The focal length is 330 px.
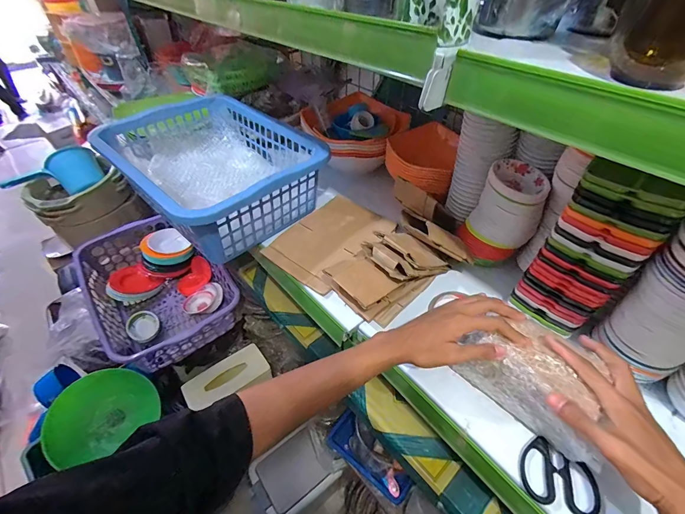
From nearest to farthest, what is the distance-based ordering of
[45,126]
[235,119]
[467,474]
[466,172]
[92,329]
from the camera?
[467,474], [466,172], [235,119], [92,329], [45,126]

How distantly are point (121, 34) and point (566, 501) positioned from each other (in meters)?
1.536

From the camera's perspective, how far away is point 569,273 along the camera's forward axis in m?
0.431

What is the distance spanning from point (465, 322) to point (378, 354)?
113 mm

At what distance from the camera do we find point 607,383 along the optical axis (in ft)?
1.132

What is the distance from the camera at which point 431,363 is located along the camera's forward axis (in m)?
0.392

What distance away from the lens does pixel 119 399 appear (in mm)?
920

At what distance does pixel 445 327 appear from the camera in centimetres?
40.0

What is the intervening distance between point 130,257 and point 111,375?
352mm

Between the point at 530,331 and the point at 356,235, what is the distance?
34.0cm

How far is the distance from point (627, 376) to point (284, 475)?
35.83 inches

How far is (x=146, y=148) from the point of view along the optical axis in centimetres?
73.3

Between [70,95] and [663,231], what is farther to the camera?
[70,95]

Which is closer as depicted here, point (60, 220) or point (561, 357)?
point (561, 357)

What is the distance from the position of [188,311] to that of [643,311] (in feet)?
3.190

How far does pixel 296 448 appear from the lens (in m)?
0.986

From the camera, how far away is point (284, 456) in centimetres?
97.8

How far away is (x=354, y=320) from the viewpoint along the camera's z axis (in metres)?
0.521

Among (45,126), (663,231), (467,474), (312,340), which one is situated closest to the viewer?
(663,231)

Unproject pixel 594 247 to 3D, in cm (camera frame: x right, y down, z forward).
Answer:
(30.2, -1.2, 39.5)

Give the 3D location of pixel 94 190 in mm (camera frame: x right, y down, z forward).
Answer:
(-765, -205, 1016)

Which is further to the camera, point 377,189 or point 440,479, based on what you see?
point 377,189

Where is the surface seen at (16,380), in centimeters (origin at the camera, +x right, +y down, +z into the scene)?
(-137.1, 52.0, 138.5)
